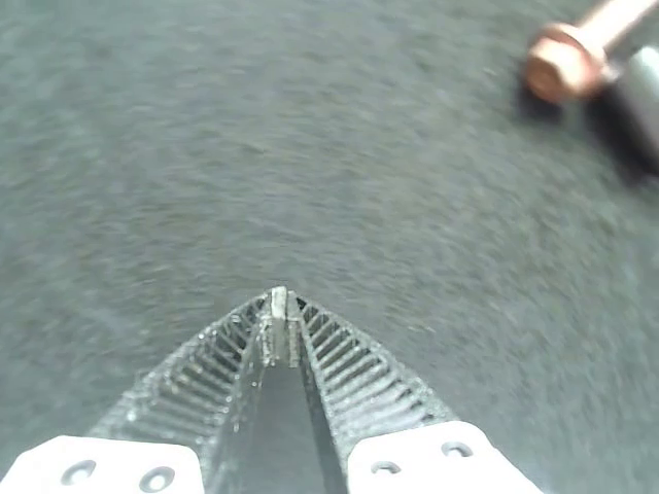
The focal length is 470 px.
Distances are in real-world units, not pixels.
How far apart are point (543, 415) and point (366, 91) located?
0.325 ft

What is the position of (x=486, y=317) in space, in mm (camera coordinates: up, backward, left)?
(-20, -125, -44)

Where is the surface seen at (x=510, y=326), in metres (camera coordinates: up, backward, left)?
(-0.023, -0.126, -0.051)

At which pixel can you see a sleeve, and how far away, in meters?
(645, 98), 0.115 meters

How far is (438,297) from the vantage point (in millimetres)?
124

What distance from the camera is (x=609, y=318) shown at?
12.9 cm

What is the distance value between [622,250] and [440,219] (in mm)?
52

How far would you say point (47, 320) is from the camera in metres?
0.11

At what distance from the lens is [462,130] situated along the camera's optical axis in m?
0.12

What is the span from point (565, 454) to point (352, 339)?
0.247 ft

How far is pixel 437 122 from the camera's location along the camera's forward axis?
4.80 inches

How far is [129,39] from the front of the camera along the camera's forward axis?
113mm

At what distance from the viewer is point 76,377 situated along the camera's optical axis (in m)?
0.12

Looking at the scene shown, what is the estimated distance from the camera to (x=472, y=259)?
0.408 ft

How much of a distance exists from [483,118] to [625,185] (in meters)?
0.04
